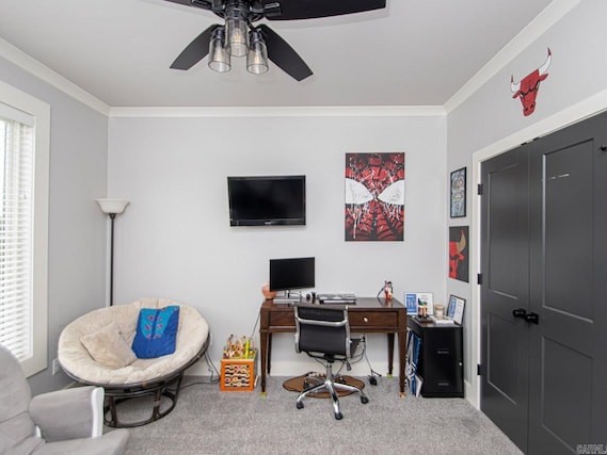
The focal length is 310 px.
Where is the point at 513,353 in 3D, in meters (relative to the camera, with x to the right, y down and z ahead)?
(1.45, 0.87, 2.25)

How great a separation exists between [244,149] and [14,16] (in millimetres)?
1916

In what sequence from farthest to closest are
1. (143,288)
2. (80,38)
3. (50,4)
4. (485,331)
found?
(143,288) > (485,331) > (80,38) > (50,4)

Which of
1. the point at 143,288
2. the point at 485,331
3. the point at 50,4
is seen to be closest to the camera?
the point at 50,4

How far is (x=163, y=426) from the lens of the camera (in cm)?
234

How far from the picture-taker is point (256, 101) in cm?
309

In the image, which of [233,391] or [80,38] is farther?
[233,391]

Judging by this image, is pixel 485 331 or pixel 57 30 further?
pixel 485 331

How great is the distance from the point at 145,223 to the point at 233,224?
97 cm

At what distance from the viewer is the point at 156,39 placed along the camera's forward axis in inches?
81.3

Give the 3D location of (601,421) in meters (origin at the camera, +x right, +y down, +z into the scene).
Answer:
(1.44, 0.94, 1.59)

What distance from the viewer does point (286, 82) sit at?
269 cm

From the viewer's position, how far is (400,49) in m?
2.24

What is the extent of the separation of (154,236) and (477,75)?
335 cm

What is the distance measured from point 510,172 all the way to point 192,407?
3.10 m

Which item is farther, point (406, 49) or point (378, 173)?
point (378, 173)

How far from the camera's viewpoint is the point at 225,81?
2639 millimetres

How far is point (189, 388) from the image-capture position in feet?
9.69

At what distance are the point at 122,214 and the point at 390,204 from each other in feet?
9.35

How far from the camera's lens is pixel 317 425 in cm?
240

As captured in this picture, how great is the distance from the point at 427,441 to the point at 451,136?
2.68 metres

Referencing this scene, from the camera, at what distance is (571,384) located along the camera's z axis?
177 cm

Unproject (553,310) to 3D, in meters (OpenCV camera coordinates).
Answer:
(1.44, 0.48, 1.89)
